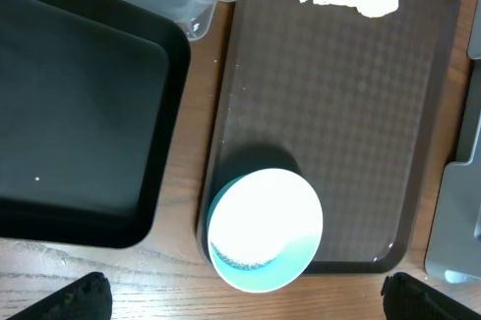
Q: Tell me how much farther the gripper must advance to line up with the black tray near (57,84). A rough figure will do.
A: Roughly 19 cm.
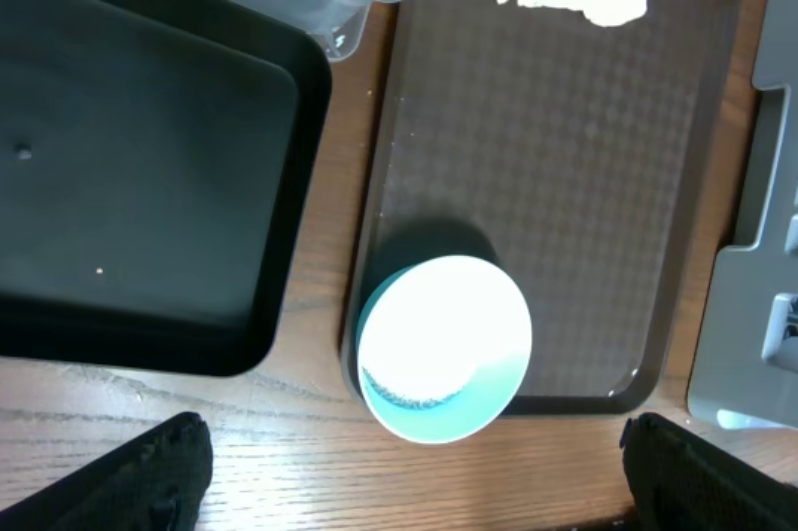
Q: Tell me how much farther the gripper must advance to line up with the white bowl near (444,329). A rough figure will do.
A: Roughly 21 cm.
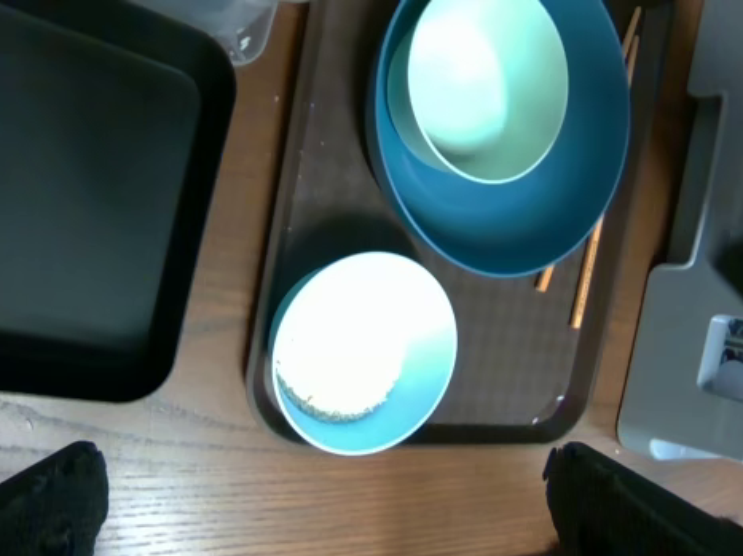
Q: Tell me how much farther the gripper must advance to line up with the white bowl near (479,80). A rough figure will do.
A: Roughly 30 cm.
